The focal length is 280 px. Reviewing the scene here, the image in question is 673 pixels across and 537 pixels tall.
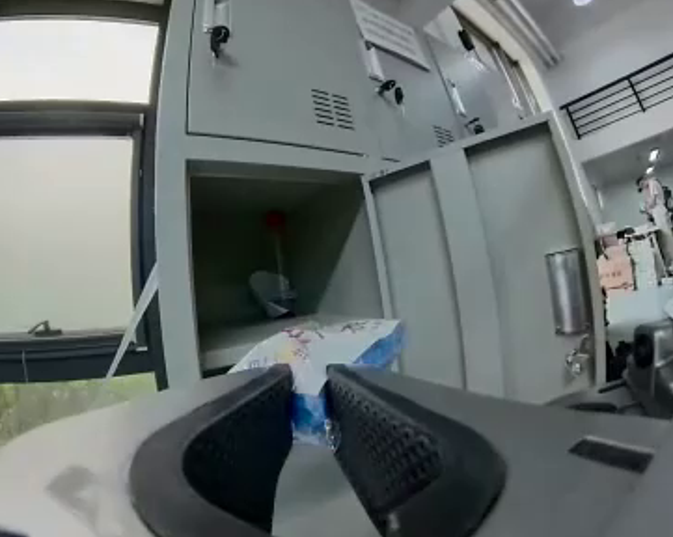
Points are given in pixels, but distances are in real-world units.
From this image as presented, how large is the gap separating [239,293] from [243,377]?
0.591 metres

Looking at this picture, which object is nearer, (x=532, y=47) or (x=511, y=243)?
(x=511, y=243)

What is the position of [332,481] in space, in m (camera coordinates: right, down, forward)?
(0.002, 0.292, 0.346)

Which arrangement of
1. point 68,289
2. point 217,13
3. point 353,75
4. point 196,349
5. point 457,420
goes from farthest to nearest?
point 68,289 → point 353,75 → point 217,13 → point 196,349 → point 457,420

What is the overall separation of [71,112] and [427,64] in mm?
1176

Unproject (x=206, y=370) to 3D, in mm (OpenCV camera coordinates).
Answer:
(-142, 117, 289)

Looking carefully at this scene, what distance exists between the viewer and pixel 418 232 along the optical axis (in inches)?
14.35

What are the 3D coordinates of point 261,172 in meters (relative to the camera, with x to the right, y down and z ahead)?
(-0.089, -0.115, 0.317)

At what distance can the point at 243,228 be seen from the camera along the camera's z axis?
66.8 centimetres

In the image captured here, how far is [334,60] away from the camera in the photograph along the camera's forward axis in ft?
1.281

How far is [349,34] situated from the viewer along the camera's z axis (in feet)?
1.394

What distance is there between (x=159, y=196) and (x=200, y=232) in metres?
0.402

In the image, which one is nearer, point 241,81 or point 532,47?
point 241,81

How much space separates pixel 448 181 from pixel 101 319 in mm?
1035

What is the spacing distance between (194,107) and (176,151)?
0.063 m

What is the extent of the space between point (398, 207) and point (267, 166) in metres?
0.184

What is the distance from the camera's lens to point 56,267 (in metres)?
0.672

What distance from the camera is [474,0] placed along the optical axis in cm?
297.6

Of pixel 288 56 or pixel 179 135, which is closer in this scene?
pixel 179 135

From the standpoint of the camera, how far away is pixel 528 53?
4.254m

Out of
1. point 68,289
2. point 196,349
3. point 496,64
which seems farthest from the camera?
point 496,64

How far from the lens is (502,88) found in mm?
901

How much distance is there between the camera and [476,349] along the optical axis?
0.319 metres
